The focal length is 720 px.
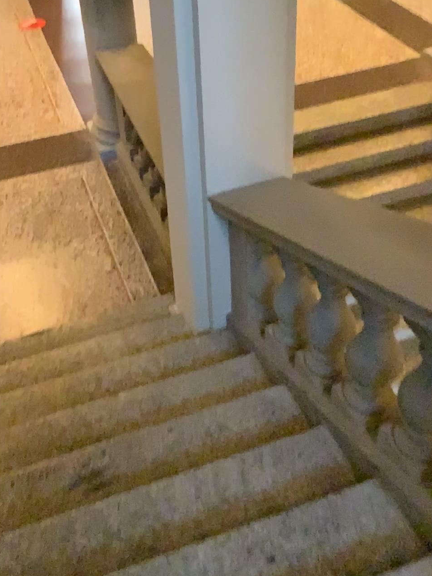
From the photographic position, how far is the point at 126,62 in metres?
4.78

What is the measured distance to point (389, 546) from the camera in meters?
2.08

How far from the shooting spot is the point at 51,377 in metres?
3.57

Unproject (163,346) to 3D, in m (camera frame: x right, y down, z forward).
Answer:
(-0.27, 0.30, 3.68)

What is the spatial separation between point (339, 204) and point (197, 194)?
0.71 metres

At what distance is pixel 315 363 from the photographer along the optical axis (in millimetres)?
2740

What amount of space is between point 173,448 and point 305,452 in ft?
1.69

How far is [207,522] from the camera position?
234 centimetres

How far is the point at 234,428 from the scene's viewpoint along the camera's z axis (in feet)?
9.32

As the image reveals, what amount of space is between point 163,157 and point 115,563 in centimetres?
189

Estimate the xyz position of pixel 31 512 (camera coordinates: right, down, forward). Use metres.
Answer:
(-0.63, 0.76, 2.51)

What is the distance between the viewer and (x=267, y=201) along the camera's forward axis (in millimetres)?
2693

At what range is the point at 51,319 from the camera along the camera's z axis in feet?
14.2

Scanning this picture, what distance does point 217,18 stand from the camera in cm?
253

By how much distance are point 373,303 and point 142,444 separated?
4.28 ft

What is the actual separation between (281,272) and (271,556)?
1252 millimetres

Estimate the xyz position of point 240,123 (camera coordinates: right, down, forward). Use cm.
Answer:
(10, -66, 286)
